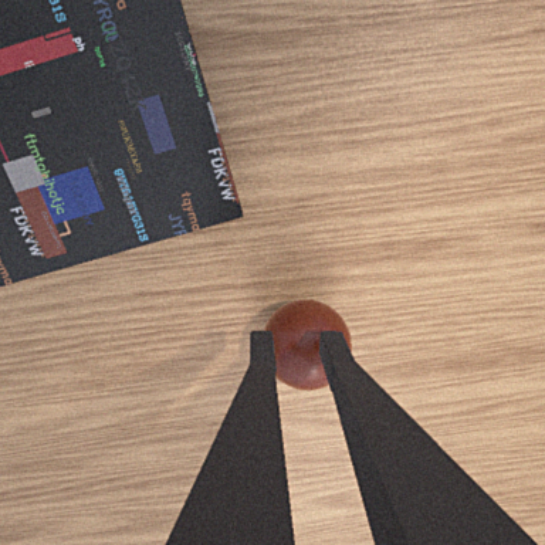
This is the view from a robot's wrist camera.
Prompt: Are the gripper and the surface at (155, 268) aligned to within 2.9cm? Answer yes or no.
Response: no

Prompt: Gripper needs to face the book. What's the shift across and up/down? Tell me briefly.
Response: Go 10.5cm left and 7.8cm up.

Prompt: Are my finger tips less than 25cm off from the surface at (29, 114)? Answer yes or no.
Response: yes

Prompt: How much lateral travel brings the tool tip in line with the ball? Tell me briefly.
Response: 0.4cm right.

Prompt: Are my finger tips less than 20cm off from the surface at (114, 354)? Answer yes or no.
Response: yes

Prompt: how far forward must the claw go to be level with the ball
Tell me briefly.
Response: 0.8cm or so.

